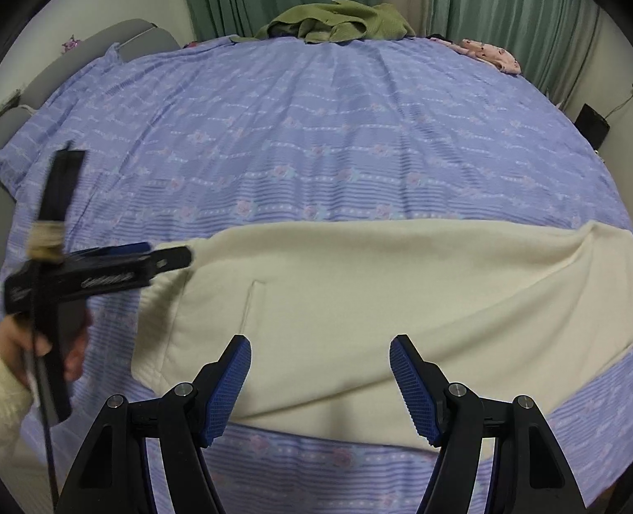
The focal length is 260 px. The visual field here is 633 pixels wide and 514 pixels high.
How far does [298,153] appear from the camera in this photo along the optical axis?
333 millimetres

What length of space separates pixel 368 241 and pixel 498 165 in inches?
11.45

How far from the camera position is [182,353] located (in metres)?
0.190

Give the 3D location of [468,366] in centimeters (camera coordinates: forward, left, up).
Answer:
(19.0, -14.0, -10.0)

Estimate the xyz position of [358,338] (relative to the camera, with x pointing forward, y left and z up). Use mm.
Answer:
(199, -35, -66)

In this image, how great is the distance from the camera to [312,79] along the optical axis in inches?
17.76

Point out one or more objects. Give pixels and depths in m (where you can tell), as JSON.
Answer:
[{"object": "cream knit sleeve", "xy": [2, 380]}, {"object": "lilac rose-striped sheet", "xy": [317, 141], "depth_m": 0.343}]

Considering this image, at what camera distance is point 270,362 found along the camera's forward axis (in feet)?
0.614

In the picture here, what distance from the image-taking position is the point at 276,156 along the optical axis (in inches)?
13.07

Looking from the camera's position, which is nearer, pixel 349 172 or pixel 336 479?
pixel 336 479

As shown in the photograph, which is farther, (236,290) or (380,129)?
(380,129)

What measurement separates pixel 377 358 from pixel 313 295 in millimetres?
78

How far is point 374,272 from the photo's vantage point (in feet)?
0.792

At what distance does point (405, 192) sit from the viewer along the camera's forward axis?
0.293 m

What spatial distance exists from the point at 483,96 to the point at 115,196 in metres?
0.838

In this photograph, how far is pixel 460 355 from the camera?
0.641ft

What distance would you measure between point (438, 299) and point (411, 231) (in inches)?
2.83
